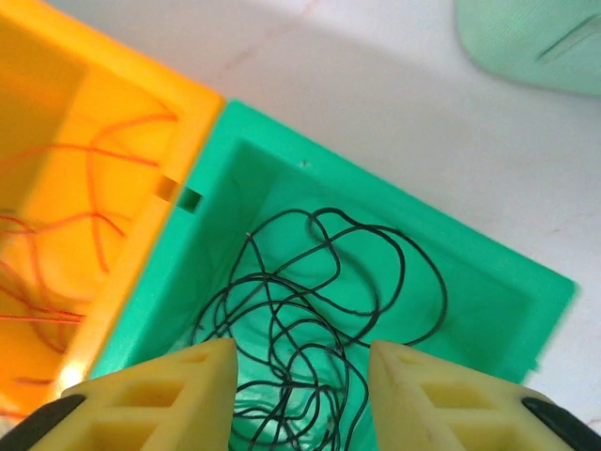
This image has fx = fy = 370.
Input: How far forward must the end effector still travel before its fingertips come level with the yellow bin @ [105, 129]? No need to be exact.
Output: 13cm
Input: left/right + up/down from the gripper axis to the yellow bin
No need to be exact.
Output: left 11cm, up 3cm
